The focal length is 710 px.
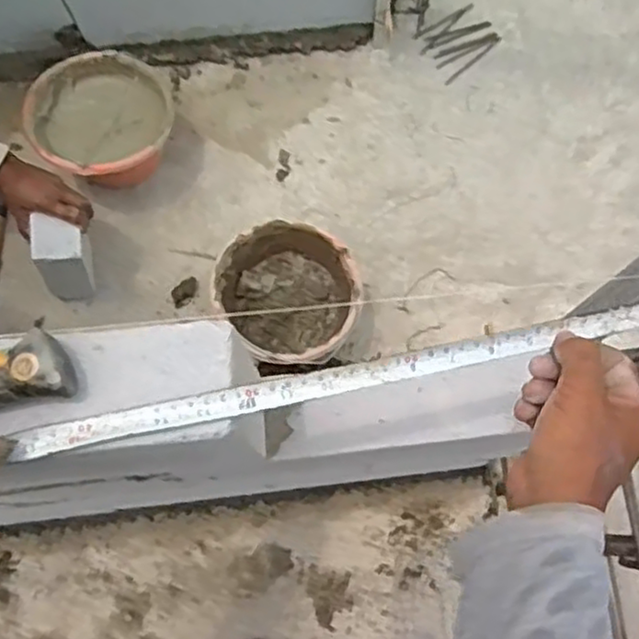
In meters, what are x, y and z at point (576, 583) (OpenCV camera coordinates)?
(0.131, 0.134, 0.360)

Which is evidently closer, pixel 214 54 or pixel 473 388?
pixel 473 388

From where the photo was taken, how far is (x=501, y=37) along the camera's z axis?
4.910ft

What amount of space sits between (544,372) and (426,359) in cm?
7.4

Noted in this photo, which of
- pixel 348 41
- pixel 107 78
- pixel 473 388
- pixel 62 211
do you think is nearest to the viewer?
pixel 473 388

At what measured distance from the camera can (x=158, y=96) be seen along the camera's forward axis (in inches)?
50.25

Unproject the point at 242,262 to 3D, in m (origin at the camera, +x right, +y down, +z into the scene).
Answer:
(-0.138, -0.103, 1.280)

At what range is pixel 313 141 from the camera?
4.738 feet

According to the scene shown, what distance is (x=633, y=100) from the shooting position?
1454mm

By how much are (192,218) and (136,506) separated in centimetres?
55.5

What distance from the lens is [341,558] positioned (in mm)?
1237

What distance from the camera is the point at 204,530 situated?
125.1 centimetres

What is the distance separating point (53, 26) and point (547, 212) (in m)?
1.04

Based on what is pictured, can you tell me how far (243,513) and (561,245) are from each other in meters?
0.79

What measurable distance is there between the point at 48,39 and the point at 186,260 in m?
0.53

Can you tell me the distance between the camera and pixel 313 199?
1.41m

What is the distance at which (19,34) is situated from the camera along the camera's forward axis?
139.1cm

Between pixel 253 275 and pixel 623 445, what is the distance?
0.97 meters

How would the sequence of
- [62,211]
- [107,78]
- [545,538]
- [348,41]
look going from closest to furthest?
[545,538] → [62,211] → [107,78] → [348,41]

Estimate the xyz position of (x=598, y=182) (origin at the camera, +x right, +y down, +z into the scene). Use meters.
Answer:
(0.565, -0.278, 1.390)

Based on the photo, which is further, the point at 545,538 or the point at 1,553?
the point at 1,553

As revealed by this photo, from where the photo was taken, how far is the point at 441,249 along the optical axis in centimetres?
135.5
